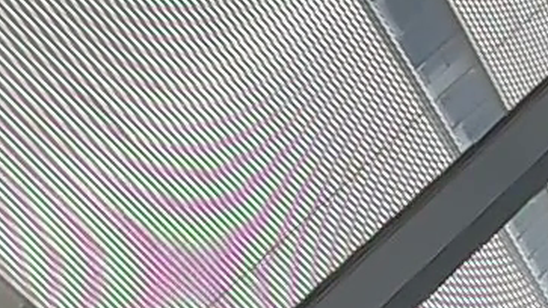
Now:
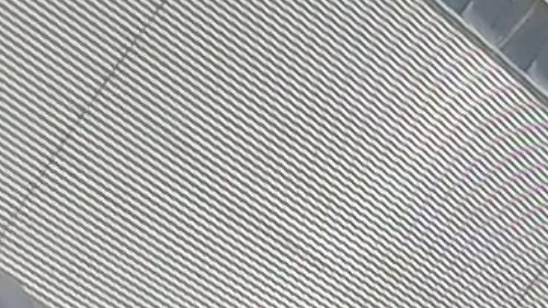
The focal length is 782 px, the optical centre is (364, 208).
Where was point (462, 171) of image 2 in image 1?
[175, 69]
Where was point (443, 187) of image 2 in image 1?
[151, 80]
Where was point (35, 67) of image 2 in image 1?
out of view
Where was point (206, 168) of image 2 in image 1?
out of view
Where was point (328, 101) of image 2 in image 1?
out of view
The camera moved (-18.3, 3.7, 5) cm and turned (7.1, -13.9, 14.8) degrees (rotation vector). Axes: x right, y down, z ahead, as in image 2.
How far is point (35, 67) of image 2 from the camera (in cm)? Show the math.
Same point in image 1: out of view, so can't triangulate
Estimated depth ~ 98.6 cm
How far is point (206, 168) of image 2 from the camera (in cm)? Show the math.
Same point in image 1: out of view, so can't triangulate
Estimated depth ~ 108.7 cm
